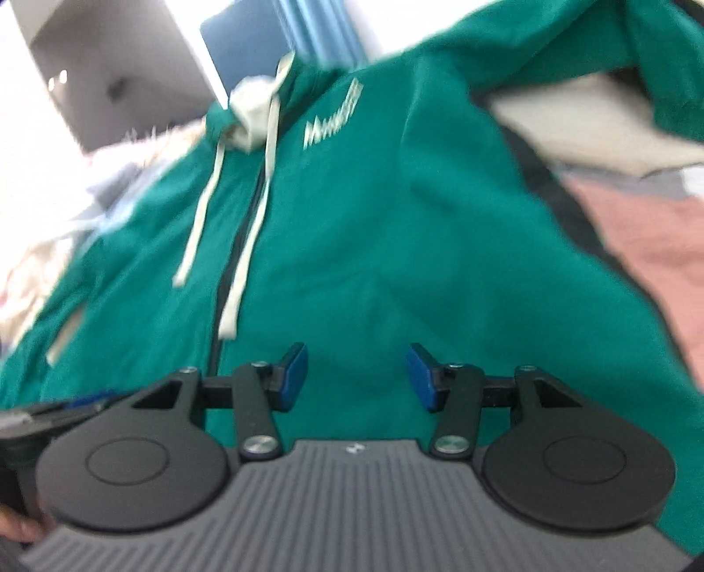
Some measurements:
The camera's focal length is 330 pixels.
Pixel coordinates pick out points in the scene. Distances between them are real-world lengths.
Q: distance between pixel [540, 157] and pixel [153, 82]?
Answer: 1592 millimetres
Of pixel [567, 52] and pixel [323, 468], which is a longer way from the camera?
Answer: pixel [567, 52]
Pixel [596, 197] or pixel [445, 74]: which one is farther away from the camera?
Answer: pixel [445, 74]
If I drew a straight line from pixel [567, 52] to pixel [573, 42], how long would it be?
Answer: 14 millimetres
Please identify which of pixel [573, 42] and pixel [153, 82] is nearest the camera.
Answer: pixel [573, 42]
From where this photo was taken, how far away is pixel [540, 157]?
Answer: 209 millimetres
